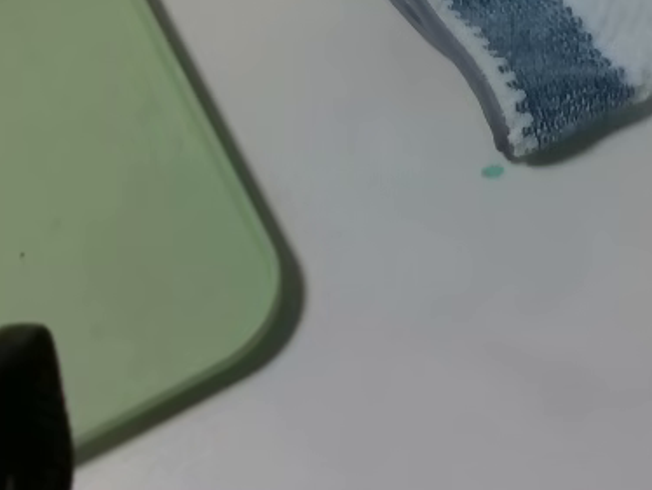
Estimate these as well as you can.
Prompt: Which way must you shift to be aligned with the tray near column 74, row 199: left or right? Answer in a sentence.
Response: With respect to the fingers, the tray near column 74, row 199 is located on the left.

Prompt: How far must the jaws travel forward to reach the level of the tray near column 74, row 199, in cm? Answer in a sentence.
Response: The approach depth from the fingertips to the tray near column 74, row 199 is about 28.0 cm.

